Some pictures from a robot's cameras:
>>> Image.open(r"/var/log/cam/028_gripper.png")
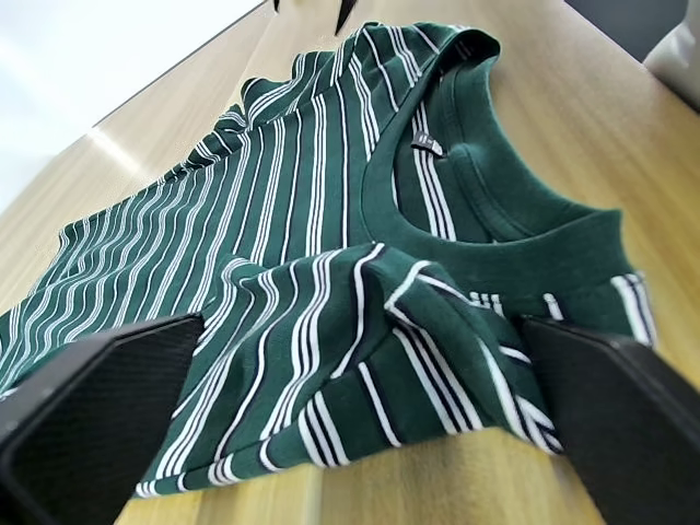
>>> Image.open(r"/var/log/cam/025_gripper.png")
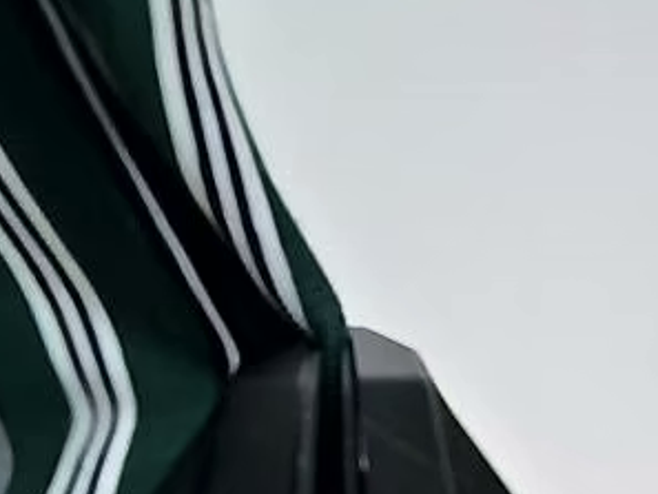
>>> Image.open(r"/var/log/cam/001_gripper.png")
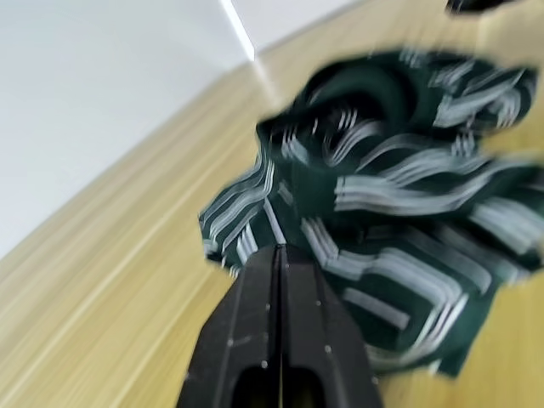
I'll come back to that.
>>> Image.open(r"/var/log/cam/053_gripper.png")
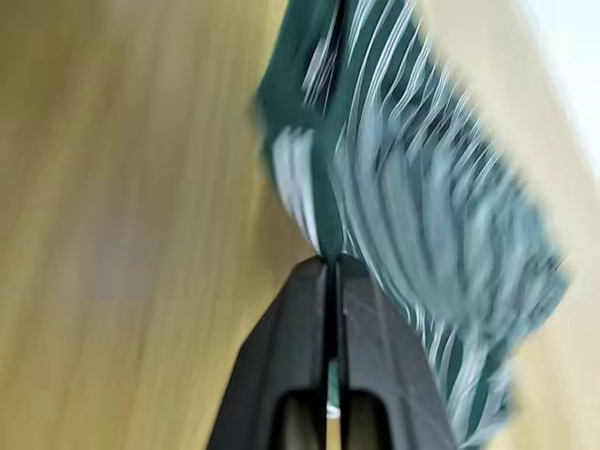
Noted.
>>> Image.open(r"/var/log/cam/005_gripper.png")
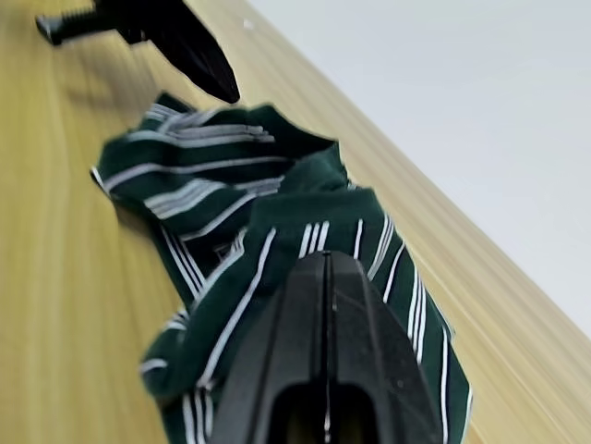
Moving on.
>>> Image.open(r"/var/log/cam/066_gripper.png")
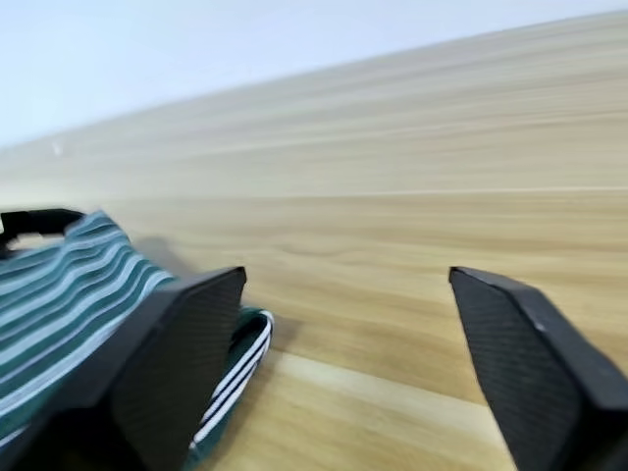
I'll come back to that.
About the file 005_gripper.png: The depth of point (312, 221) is 12cm.
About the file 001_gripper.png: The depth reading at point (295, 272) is 7cm.
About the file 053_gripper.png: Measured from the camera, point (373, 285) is 7cm away.
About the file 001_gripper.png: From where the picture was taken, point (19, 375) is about 20cm away.
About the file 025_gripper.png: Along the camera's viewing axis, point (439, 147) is 15cm out.
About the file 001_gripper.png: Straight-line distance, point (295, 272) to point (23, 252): 59cm.
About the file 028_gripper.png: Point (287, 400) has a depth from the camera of 11cm.
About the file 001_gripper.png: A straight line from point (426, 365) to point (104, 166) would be 68cm long.
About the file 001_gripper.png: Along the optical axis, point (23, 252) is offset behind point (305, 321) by 39cm.
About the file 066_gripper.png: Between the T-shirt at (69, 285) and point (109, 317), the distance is 6cm.
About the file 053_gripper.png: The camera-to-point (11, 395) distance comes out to 9cm.
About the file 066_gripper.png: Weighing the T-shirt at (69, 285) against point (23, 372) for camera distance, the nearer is point (23, 372).
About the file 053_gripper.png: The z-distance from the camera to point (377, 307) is 7cm.
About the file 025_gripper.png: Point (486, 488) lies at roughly 6cm from the camera.
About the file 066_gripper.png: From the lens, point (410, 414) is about 12cm away.
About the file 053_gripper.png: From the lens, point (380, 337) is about 6cm away.
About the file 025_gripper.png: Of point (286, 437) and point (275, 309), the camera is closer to point (286, 437).
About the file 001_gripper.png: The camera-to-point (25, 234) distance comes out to 49cm.
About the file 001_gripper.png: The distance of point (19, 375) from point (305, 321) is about 28cm.
